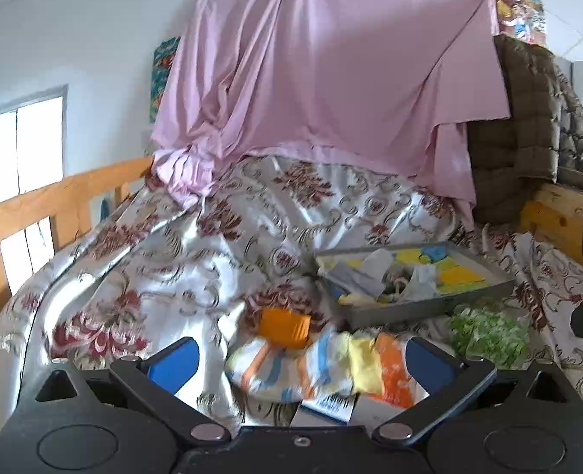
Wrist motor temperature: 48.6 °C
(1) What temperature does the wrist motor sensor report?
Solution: 48.6 °C
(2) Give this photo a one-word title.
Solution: Laundry
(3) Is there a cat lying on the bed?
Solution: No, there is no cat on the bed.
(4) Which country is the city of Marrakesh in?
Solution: Marrakesh is in Morocco.
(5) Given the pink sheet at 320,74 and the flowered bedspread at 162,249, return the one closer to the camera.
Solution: the flowered bedspread
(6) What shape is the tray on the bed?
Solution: Rectangular
